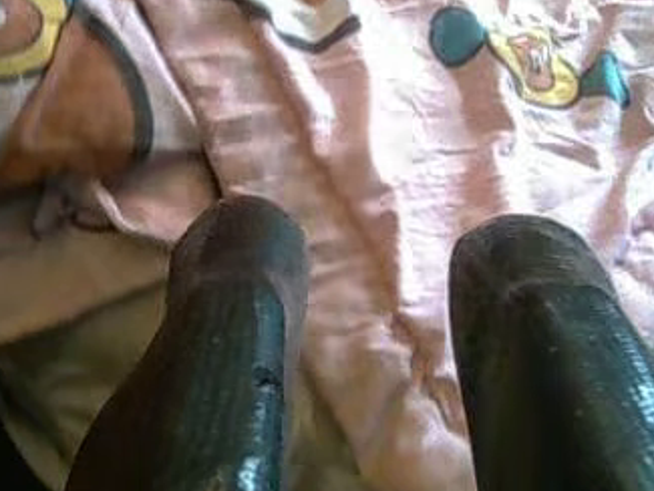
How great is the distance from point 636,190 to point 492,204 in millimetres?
95

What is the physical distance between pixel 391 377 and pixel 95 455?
31.4 centimetres

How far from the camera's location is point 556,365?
0.068 m

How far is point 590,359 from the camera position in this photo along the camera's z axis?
0.067 meters

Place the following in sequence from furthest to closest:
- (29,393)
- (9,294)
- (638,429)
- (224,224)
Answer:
(29,393) → (9,294) → (224,224) → (638,429)

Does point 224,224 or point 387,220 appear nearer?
point 224,224

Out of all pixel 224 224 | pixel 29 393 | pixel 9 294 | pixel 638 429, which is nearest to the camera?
pixel 638 429

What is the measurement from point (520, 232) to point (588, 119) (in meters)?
0.438

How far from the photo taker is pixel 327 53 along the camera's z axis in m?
0.453

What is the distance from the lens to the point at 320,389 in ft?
1.246

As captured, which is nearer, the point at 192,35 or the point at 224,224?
the point at 224,224

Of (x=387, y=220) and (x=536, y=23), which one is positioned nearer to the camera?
(x=387, y=220)

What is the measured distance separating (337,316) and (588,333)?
31.8 cm

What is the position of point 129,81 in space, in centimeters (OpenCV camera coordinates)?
(-9.9, -8.1, 39.6)

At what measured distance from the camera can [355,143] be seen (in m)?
0.423

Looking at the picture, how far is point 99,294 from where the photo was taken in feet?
1.331

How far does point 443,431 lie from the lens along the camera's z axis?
1.178ft

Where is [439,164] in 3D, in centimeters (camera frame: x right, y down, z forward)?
(6.2, -4.5, 44.9)

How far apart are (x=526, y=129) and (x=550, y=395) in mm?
439

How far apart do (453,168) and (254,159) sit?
4.55 inches

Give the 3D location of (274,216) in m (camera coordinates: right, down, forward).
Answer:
(-0.007, -0.004, 0.100)

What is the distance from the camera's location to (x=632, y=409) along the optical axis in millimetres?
62

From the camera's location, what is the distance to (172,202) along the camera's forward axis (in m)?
0.406
